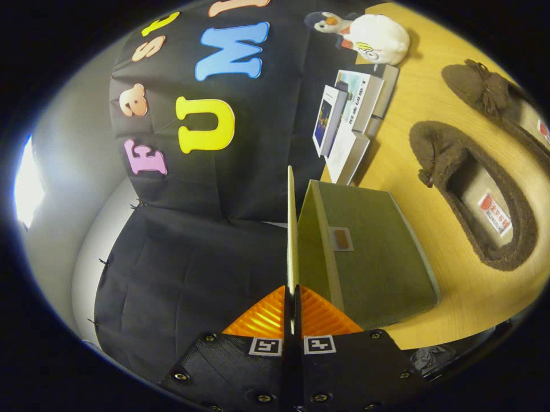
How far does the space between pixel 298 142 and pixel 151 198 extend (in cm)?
106.1

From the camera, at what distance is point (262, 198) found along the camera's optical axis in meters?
1.058

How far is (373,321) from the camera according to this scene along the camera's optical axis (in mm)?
141

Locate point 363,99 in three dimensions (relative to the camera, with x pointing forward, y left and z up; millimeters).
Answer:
(294, -172, 253)

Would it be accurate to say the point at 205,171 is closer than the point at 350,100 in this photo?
No

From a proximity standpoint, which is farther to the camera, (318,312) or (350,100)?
(350,100)

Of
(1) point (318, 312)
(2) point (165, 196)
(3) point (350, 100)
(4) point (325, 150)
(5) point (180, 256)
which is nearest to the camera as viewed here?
(1) point (318, 312)

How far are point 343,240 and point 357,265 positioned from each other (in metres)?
0.042

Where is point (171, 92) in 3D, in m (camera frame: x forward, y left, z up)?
(0.620, 0.507, 0.615)

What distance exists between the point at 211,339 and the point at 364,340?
6.9 centimetres

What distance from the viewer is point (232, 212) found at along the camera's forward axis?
1.158 metres

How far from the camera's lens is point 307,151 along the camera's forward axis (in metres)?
0.827

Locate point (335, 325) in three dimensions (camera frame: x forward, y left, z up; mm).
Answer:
(78, -31, -74)

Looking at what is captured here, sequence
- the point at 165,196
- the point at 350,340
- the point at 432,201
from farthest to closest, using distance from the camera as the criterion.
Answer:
the point at 165,196, the point at 432,201, the point at 350,340

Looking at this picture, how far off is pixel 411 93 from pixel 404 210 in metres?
0.261

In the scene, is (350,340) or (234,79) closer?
(350,340)

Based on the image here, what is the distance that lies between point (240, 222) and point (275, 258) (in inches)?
13.01

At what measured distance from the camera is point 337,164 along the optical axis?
43.8cm

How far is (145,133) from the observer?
781 mm

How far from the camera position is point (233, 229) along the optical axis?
107.7cm

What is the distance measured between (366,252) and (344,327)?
15.7cm

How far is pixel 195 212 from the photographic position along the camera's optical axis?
45.72 inches

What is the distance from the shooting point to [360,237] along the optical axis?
227 mm
